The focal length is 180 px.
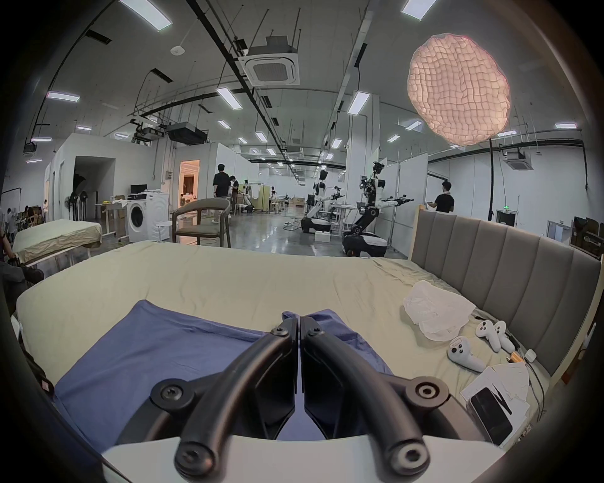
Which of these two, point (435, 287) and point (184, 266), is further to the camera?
point (184, 266)

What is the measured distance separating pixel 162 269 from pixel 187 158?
8067mm

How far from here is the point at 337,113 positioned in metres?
5.50

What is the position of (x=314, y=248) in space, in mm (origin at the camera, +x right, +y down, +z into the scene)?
(211, 109, 3107)

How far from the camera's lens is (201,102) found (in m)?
4.92

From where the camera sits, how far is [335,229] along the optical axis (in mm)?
4835

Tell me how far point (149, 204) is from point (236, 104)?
144.07 inches

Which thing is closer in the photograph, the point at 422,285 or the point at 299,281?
the point at 422,285

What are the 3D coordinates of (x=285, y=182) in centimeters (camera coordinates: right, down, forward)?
(-75.1, -259.0, 753.8)

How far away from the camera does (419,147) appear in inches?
264.58

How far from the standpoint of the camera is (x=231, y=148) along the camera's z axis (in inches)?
282.04

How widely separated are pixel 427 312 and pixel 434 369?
0.18 meters

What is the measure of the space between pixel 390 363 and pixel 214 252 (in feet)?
3.19

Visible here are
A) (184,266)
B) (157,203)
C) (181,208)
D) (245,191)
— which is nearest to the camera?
(184,266)

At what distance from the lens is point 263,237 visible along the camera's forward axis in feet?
12.02

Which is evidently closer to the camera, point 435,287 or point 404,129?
point 435,287

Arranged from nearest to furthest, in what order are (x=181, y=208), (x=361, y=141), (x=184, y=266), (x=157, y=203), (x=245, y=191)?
(x=184, y=266) → (x=181, y=208) → (x=157, y=203) → (x=361, y=141) → (x=245, y=191)

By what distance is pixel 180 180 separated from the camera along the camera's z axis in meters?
6.45

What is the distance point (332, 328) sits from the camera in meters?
0.39

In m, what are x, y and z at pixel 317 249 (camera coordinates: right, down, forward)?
(0.264, 0.133, 3.027)

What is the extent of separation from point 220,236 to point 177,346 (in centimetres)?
145.2

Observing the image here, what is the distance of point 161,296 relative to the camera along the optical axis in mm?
454

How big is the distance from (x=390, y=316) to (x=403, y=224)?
9.691 feet
